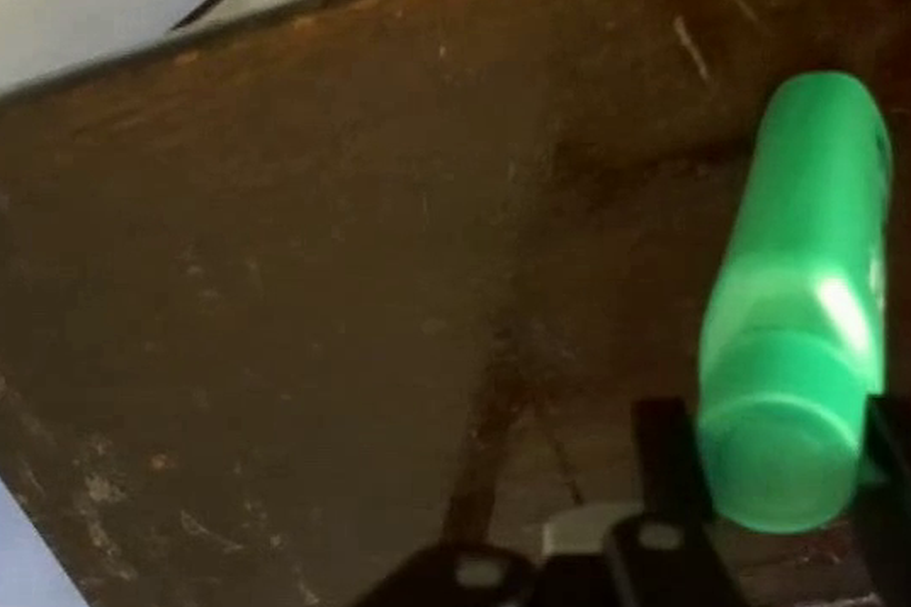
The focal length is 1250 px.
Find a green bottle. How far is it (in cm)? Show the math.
Position in the image: (794, 305)
Edges: (711, 299), (883, 305)
Span in pixels = √((883 − 711)² + (305 − 299)²) = 172 px
Physical span ≈ 2.5 cm
Depth = focal length × physical span ÷ span in pixels = 1250 × 2.5 ÷ 172 = 18.2 cm
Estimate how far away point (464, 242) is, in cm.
26.8
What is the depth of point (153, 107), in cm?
26.0
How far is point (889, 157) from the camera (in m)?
0.237
